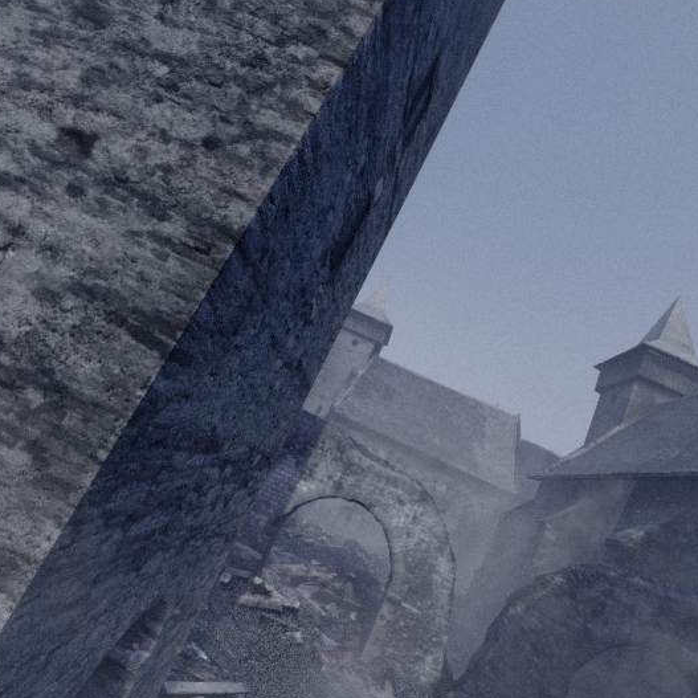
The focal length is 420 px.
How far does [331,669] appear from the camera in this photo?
8.00 metres

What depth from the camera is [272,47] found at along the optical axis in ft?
7.84

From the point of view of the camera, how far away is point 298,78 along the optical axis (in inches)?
91.4

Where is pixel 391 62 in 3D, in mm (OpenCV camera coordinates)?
(303, -2000, 3047)

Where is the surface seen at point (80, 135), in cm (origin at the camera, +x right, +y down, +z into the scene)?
(-135, -107, 222)

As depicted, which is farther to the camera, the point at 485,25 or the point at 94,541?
the point at 485,25

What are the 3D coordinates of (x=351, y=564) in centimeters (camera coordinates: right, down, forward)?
(12, 883, 1694)

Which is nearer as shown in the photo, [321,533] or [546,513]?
[546,513]

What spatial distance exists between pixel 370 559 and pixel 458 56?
71.3 feet

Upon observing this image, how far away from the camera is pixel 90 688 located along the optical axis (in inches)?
133

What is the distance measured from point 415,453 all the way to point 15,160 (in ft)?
91.1

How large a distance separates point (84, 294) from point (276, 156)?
3.66ft

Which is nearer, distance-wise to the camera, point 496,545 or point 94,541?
point 94,541

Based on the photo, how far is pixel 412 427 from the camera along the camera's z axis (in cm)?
2938

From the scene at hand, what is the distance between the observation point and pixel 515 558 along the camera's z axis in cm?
1845

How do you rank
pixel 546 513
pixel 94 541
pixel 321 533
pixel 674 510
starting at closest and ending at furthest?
pixel 94 541, pixel 674 510, pixel 546 513, pixel 321 533

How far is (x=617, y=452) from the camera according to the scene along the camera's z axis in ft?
53.8

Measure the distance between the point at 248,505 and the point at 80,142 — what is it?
12.1ft

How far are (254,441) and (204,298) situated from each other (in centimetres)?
215

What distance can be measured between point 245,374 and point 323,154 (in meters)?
1.47

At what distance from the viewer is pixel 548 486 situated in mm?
18647

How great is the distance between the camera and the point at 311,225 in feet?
9.49

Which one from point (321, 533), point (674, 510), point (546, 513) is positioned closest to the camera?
point (674, 510)
